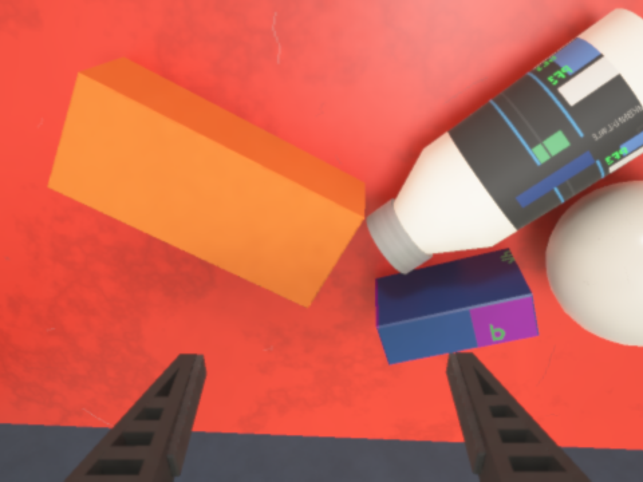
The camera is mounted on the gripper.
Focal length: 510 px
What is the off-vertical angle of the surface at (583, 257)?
approx. 27°
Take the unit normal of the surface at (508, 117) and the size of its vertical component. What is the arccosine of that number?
approx. 58°
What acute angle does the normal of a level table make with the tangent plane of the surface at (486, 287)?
approx. 0°
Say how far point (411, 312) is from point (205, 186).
approx. 10 cm
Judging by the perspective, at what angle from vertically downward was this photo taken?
approx. 28°
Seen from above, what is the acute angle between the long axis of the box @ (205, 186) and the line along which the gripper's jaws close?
approx. 27°
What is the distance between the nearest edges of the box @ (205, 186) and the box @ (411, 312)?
approx. 3 cm
